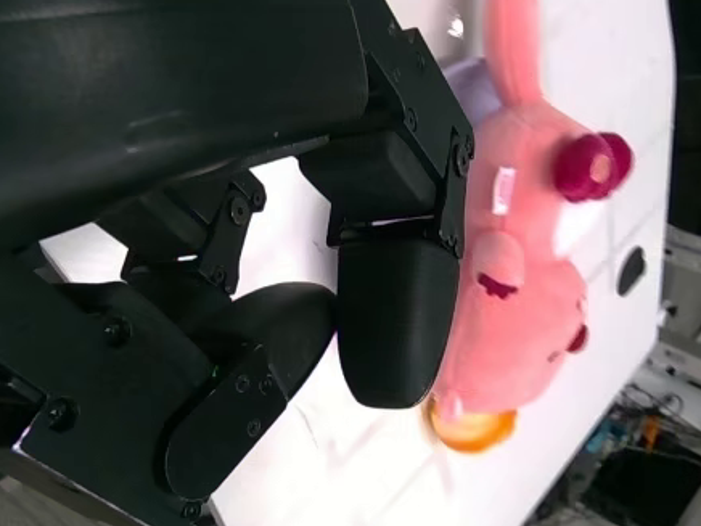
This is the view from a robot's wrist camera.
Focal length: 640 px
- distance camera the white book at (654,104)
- Not in the image
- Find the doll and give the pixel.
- (523,304)
